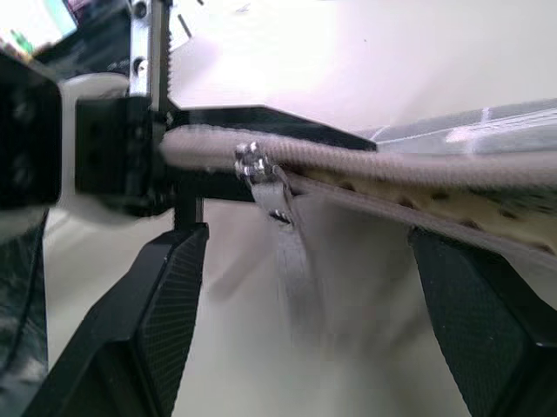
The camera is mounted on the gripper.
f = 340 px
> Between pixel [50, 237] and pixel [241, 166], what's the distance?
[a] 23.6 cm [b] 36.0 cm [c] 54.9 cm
[a] 23.6 cm
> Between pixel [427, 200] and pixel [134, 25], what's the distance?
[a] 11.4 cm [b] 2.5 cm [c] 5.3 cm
[a] 11.4 cm
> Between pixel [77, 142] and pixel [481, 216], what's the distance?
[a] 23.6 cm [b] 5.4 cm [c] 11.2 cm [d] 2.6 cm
[c] 11.2 cm
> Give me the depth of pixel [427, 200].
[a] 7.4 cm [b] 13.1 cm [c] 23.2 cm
[a] 7.4 cm
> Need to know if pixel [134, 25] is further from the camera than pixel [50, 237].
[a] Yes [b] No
[b] No
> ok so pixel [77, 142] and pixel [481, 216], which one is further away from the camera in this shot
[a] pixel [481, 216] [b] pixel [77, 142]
[b] pixel [77, 142]
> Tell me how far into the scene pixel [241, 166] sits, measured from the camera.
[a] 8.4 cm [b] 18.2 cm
[a] 8.4 cm
